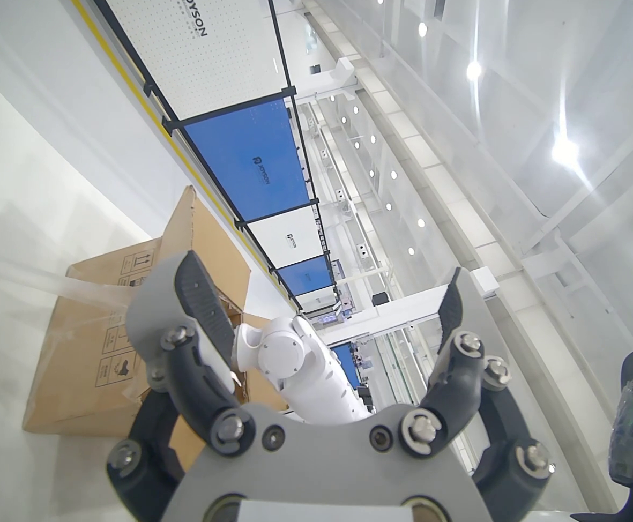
Q: How far is the box at 96,345 from where the picture was taken (m)? Format: JSON
A: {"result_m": 0.31}
Q: camera to pixel 530,392 distance pls
Give it in m. Format: JSON
A: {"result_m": 4.11}
Q: Can you tell me which is farther away, pixel 184,179 or pixel 518,86? Format: JSON
A: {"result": "pixel 518,86"}
Q: Pixel 414,367 or pixel 452,6, farther from camera? Format: JSON
A: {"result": "pixel 414,367"}
Q: What depth does the camera see pixel 464,150 at (m)? Format: JSON
A: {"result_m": 4.63}
Q: How far is pixel 518,86 to the box at 96,345 (m)? Format: JSON
A: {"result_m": 4.98}
